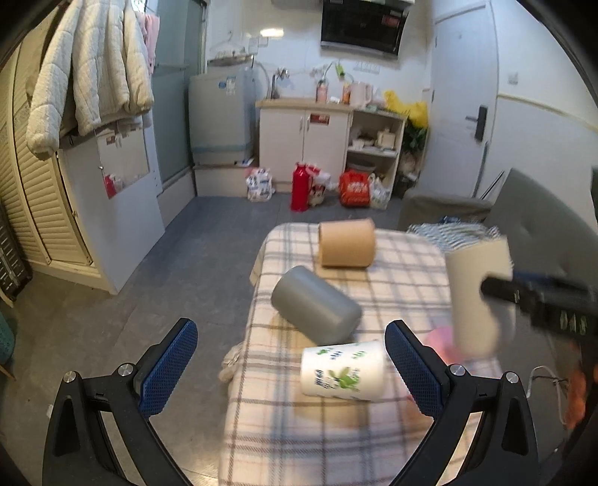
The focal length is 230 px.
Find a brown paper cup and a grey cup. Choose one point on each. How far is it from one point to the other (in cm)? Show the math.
Brown paper cup: at (346, 243), depth ≈ 36.0 cm
Grey cup: at (316, 305), depth ≈ 25.6 cm
Gap across the image ≈ 9.6 cm
Depth gap = 36.0 - 25.6 = 10.4 cm
Total distance = √(gap across the image² + depth gap²) = √(9.6² + 10.4²) = 14.2 cm
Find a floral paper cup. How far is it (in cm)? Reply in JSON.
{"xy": [342, 370], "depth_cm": 19.6}
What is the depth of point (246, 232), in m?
1.45
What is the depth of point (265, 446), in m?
0.17
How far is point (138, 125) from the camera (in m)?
0.86
